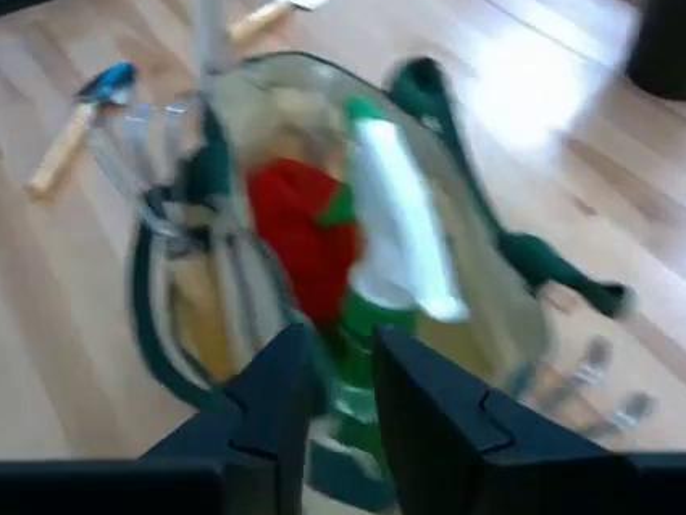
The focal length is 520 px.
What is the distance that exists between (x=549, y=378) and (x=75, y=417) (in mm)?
280

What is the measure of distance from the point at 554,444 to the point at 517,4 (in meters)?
0.590

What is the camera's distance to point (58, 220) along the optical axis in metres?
0.372

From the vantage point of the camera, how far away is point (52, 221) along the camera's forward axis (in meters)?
0.372

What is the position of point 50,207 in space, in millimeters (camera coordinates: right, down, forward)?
(-221, -38, 379)

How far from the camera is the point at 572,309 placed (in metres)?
0.350

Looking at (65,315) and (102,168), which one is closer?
(65,315)

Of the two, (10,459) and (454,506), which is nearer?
(454,506)

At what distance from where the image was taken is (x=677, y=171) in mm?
426

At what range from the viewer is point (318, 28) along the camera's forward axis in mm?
522

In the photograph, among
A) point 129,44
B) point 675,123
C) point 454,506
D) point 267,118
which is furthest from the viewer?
point 129,44

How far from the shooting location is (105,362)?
12.29 inches

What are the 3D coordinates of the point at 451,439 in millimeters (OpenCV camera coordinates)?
(14, 24, 70)

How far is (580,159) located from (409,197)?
0.304 meters

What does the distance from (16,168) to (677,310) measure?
490 millimetres

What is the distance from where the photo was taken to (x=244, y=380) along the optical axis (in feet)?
0.254

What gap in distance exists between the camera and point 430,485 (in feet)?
0.255

